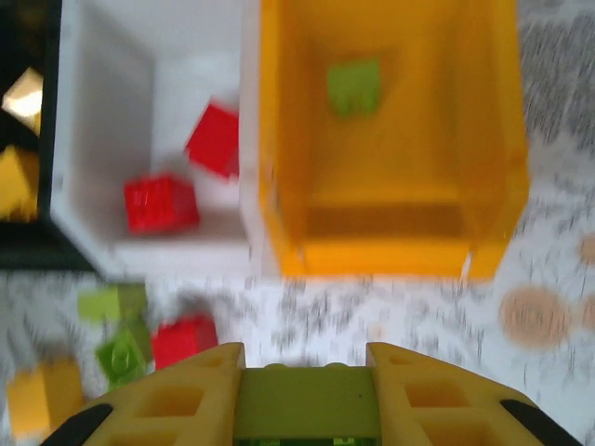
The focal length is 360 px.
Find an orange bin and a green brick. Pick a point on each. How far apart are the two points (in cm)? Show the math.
Orange bin: at (381, 255), depth ≈ 19.9 cm
Green brick: at (305, 400), depth ≈ 7.2 cm
Difference in the image plane ≈ 4.7 cm
Depth difference = 19.9 - 7.2 = 12.7 cm
Distance = √(difference in the image plane² + depth difference²) = √(4.7² + 12.7²) = 13.5 cm
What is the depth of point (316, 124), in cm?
25.2
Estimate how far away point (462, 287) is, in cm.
23.0
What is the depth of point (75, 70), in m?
0.207
